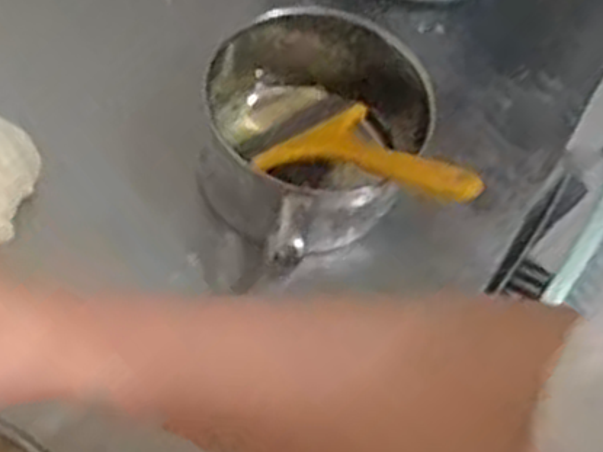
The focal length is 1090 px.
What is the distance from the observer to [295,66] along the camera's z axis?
0.743 meters

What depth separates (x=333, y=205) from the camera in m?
0.665

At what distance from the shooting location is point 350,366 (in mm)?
401

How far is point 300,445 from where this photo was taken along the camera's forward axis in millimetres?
413

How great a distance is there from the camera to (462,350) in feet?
1.291

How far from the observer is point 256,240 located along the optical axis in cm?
68.2

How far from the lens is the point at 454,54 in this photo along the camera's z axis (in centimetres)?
77.0

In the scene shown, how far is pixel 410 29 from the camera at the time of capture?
77.2 cm

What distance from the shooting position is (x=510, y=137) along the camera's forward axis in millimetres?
764
